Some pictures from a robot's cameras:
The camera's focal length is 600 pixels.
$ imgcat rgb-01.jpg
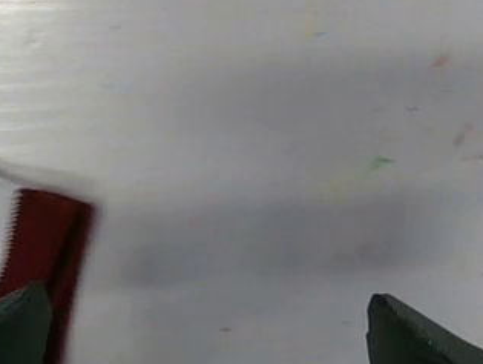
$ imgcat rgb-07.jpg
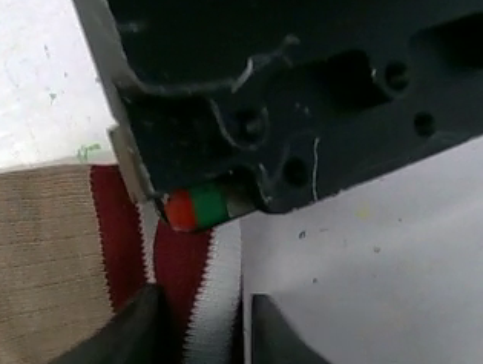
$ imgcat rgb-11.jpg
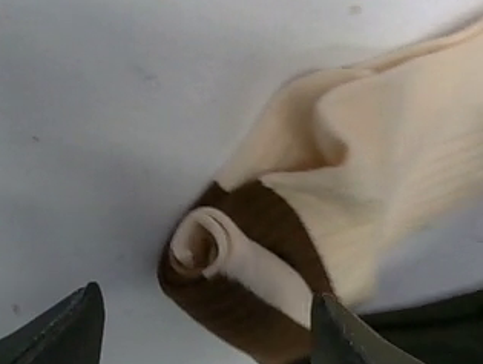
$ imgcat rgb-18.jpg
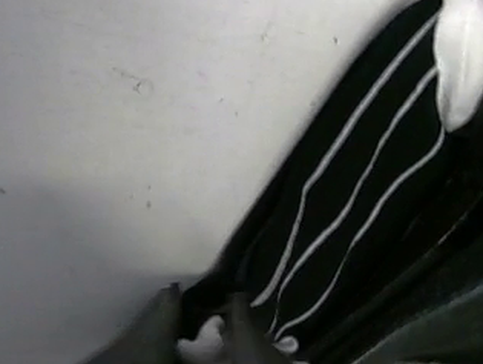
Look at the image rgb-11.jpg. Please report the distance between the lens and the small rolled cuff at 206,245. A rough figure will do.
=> 18 cm
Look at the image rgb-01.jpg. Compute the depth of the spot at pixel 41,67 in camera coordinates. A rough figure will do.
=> 18 cm
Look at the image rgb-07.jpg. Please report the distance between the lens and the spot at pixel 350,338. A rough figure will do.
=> 17 cm
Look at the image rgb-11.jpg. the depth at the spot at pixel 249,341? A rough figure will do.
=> 18 cm
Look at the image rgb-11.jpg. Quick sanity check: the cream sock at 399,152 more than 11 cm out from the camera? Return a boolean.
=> true
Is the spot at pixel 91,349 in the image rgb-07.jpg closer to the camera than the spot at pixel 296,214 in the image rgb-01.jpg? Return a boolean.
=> true
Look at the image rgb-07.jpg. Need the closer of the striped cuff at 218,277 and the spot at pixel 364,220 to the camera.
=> the striped cuff at 218,277
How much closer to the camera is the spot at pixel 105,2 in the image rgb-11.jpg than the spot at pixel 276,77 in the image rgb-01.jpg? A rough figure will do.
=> 4 cm
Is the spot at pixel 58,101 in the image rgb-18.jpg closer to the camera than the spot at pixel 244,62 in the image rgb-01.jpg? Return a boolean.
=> true
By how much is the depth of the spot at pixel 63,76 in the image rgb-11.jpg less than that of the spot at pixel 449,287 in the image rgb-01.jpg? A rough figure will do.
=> 6 cm
